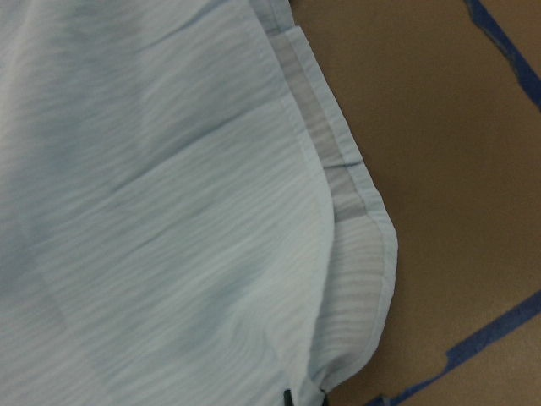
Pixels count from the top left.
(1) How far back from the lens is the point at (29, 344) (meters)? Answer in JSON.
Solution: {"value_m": 0.210}
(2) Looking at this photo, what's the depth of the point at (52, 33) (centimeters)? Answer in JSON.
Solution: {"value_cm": 21.8}
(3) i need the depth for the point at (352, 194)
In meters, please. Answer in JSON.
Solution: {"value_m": 0.206}
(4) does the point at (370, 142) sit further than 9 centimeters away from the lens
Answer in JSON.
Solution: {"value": true}
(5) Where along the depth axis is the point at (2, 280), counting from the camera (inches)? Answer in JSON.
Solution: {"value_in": 8.3}
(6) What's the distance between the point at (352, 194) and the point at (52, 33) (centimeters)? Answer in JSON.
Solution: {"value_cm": 18.9}
